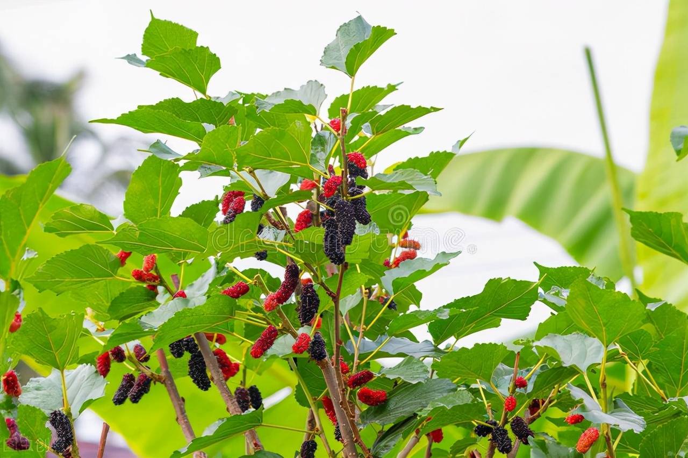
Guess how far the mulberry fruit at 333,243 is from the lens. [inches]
It's roughly 26.2in from the lens.
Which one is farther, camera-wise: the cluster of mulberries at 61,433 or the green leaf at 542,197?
It would be the green leaf.
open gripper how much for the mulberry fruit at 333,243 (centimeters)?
Something like 1.2cm.
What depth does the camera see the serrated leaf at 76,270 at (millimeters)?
That's 774mm.
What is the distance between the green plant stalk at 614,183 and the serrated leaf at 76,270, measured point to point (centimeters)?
I'd say 100.8cm.
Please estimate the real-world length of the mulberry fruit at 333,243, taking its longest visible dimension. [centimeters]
I'd guess 2.9cm.
